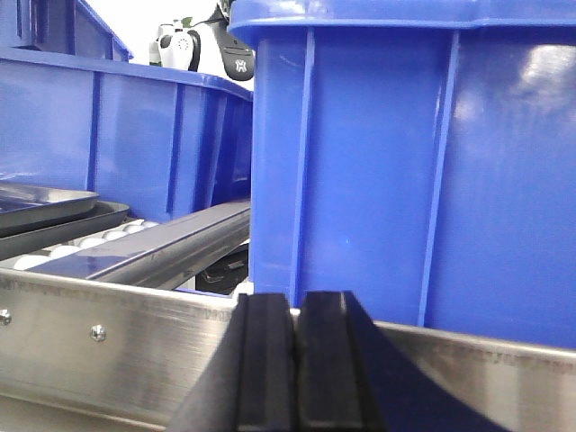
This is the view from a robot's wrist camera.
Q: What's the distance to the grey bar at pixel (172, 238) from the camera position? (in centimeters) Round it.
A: ~35 cm
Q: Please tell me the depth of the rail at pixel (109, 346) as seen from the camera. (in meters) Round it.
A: ~0.23 m
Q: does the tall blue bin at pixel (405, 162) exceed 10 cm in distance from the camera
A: Yes
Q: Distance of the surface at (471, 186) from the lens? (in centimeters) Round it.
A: ~21 cm
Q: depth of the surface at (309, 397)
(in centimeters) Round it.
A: ~7 cm
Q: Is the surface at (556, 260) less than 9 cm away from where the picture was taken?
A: No
